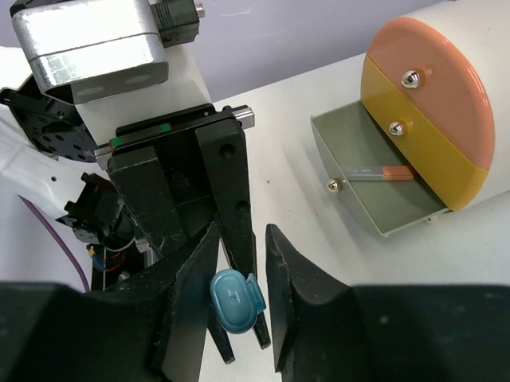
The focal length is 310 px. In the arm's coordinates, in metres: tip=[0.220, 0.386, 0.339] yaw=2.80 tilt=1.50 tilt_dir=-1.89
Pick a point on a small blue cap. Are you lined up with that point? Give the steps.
Small blue cap: pixel (237, 298)
Spot straight below the gripper: (250, 247)
Error right in the image ≈ 0.004 m
Error up in the image ≈ -0.038 m
Image right, in the arm's axes = (cos(yaw), sin(yaw)) = (cos(2.80), sin(2.80)) = (-0.942, 0.335)
Image up, in the arm's axes = (-sin(yaw), cos(yaw)) = (-0.335, -0.942)
Move = error right × image right + error up × image up = 0.004 × (-0.942, 0.335) + (-0.038) × (-0.335, -0.942) = (0.009, 0.037) m
Goal = tip + move = (0.220, 0.386) + (0.009, 0.037) = (0.229, 0.423) m
Length of the move = √(0.009² + 0.037²) = 0.038 m
Lined up (within 0.02 m)? 0.038 ≥ 0.02, so no
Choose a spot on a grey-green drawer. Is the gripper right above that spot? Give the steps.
Grey-green drawer: pixel (349, 139)
Spot straight below the gripper: (250, 247)
Error right in the image ≈ 0.109 m
Error up in the image ≈ 0.293 m
Image right, in the arm's axes = (cos(yaw), sin(yaw)) = (cos(2.80), sin(2.80)) = (-0.942, 0.335)
Image up, in the arm's axes = (-sin(yaw), cos(yaw)) = (-0.335, -0.942)
Move = error right × image right + error up × image up = 0.109 × (-0.942, 0.335) + 0.293 × (-0.335, -0.942) = (-0.201, -0.239) m
Goal = tip + move = (0.220, 0.386) + (-0.201, -0.239) = (0.019, 0.147) m
Length of the move = √((-0.201)² + (-0.239)²) = 0.312 m
Lined up (within 0.02 m)? 0.312 ≥ 0.02, so no
